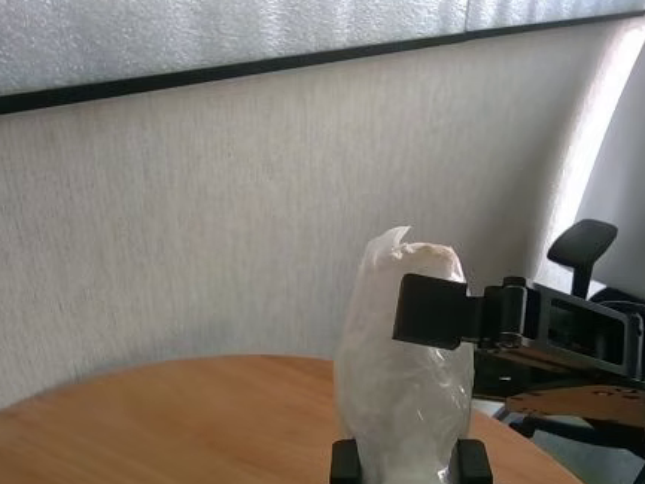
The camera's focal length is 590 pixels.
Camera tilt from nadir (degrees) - 61°
